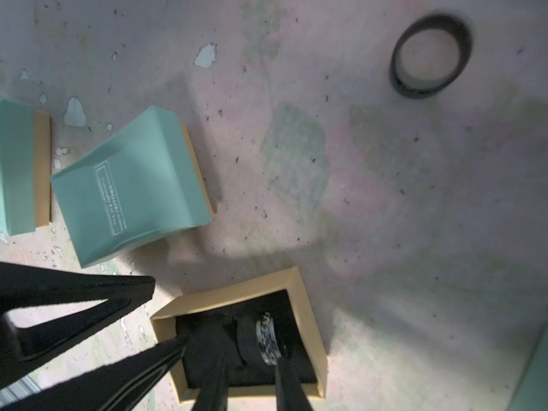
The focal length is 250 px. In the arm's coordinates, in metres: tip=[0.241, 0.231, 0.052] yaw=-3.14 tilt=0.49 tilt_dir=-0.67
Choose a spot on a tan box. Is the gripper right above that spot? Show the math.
Tan box: pixel (306, 321)
Going straight down, the gripper lands at: (263, 338)
Gap right in the picture ≈ 0.018 m
Gap up in the picture ≈ 0.010 m
Picture right, in the arm's axes = (cos(yaw), sin(yaw)) = (cos(-3.14), sin(-3.14)) = (-1.000, -0.002)
Picture up, in the arm's axes = (-sin(yaw), cos(yaw)) = (0.002, -1.000)
Move = gap right × picture right + gap up × picture up = 0.018 × (-1.000, -0.002) + 0.010 × (0.002, -1.000) = (-0.018, -0.010) m
Target = tip + move = (0.241, 0.231) + (-0.018, -0.010) = (0.223, 0.221) m
Length of the move = √((-0.018)² + (-0.010)²) = 0.021 m
Lined up (within 0.02 m)? 0.021 ≥ 0.02, so no
